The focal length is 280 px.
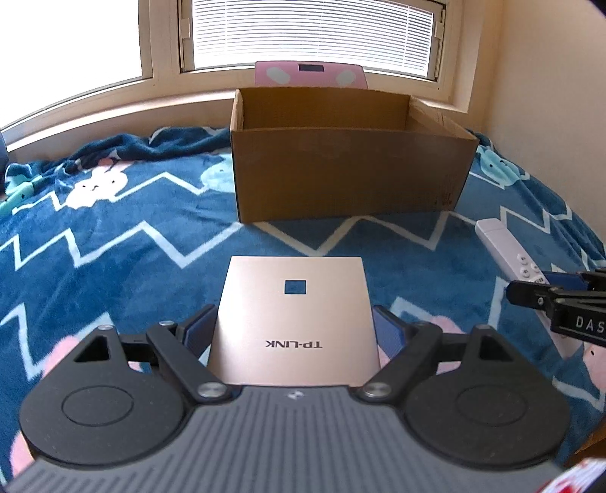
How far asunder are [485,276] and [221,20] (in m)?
0.750

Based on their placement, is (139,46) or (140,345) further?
(139,46)

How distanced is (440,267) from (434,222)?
0.317ft

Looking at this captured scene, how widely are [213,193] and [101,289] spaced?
22.4 centimetres

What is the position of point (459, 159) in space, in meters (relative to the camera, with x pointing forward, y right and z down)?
(0.340, 0.235, -0.115)

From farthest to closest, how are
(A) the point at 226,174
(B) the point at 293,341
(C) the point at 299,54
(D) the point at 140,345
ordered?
1. (C) the point at 299,54
2. (A) the point at 226,174
3. (B) the point at 293,341
4. (D) the point at 140,345

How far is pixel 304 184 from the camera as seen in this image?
0.336 meters

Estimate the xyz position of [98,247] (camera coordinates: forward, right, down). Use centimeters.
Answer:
(31.8, -26.8, 0.9)

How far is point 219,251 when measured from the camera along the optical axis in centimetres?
32.2

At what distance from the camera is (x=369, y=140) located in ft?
0.998

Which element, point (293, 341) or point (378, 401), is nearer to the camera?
point (378, 401)

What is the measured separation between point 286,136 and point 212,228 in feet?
0.497

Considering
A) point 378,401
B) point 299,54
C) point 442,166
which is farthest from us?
point 299,54

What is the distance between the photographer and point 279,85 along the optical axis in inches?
21.78

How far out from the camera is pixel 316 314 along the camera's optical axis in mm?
144

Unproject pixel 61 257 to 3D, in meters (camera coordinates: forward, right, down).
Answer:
(0.298, -0.331, 0.024)

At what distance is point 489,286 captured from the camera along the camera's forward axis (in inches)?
11.16

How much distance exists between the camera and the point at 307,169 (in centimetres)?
32.1

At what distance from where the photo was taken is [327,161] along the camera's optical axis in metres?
0.317

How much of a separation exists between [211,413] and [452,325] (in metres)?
0.268

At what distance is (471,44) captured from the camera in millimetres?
527

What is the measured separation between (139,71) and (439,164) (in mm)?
723
